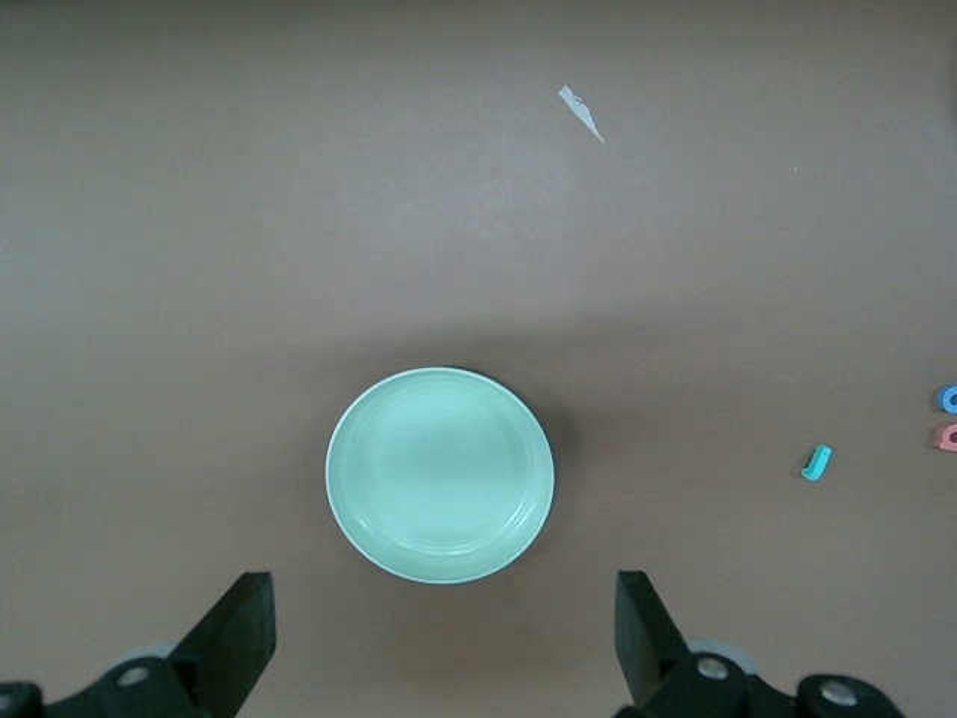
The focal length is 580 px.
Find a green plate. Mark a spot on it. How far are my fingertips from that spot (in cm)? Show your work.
Where the fingertips would meet: at (446, 584), depth ≈ 16.4 cm
Green plate: at (440, 470), depth ≈ 52.1 cm
Forward = object depth - fingertip depth = 52.1 - 16.4 = 35.7 cm
Right of the fingertips ≈ -2.8 cm
Down from the fingertips ≈ 3.2 cm
Distance = √(forward² + right² + down²) = √(35.7² + (-2.8)² + 3.2²) = 36.0 cm
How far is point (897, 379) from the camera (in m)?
0.50
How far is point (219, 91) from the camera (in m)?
0.47
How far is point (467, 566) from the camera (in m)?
0.52
